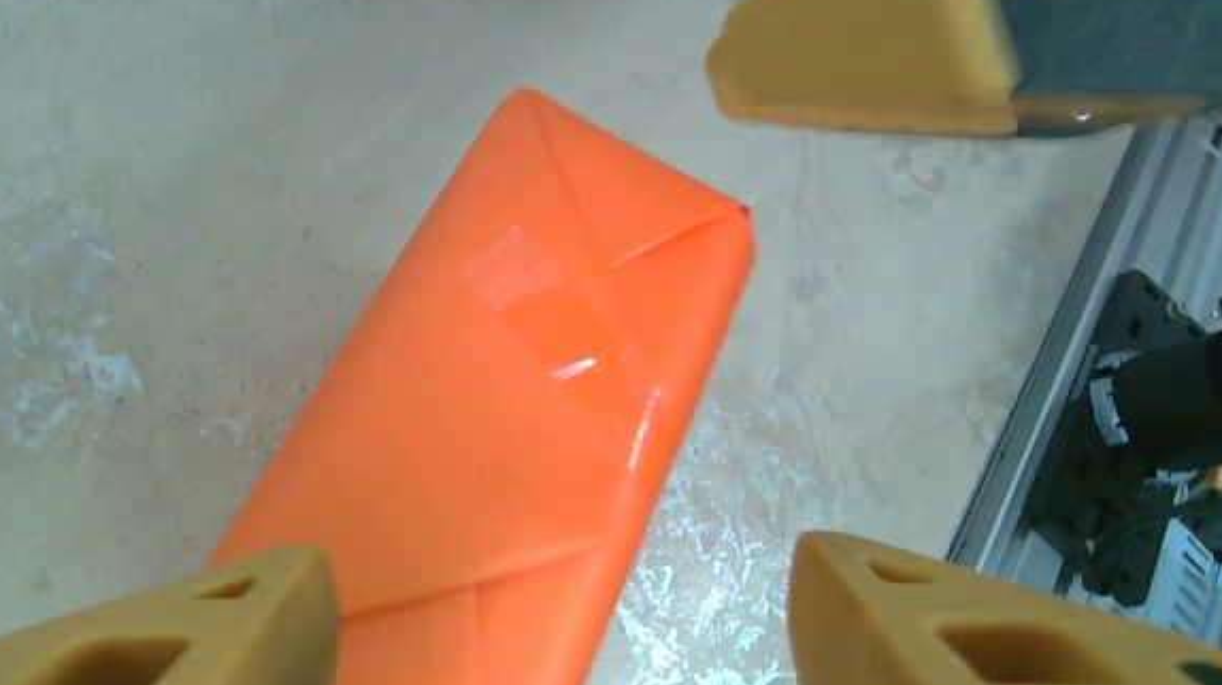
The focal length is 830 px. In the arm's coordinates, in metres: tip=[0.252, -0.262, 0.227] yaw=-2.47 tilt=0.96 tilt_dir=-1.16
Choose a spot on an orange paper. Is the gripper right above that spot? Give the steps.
Orange paper: at (475, 458)
Where the gripper would land: (434, 608)
Gap right in the image: about 0.006 m
Gap up in the image: about 0.027 m
Image right, in the arm's axes = (cos(yaw), sin(yaw)) = (cos(-2.47), sin(-2.47)) = (-0.783, -0.622)
Image up, in the arm's axes = (-sin(yaw), cos(yaw)) = (0.622, -0.783)
Move = gap right * image right + gap up * image up = 0.006 * (-0.783, -0.622) + 0.027 * (0.622, -0.783) = (0.012, -0.025) m
New position = tip + move = (0.252, -0.262) + (0.012, -0.025) = (0.264, -0.287) m
Length of the move = sqrt(0.012^2 + (-0.025)^2) = 0.028 m
Lined up (within 0.02 m)? 0.028 >= 0.02, so no
